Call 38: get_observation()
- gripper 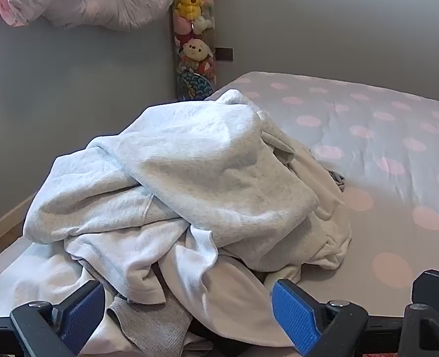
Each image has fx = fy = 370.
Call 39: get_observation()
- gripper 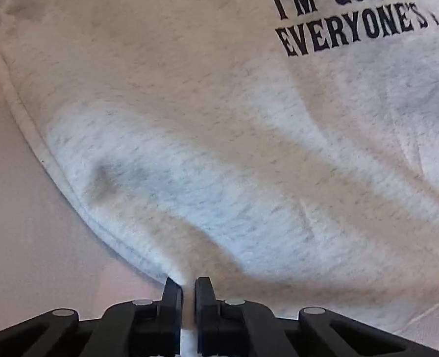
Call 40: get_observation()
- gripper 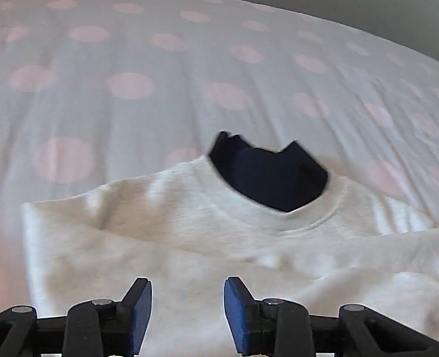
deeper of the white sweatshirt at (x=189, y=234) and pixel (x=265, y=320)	the white sweatshirt at (x=189, y=234)
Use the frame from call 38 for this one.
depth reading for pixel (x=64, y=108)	1.5 m
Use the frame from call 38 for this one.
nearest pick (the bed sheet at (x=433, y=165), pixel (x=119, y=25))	the bed sheet at (x=433, y=165)
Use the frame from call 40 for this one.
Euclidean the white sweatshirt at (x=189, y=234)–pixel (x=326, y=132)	0.3 m
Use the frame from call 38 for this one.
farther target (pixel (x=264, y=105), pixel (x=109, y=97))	pixel (x=109, y=97)
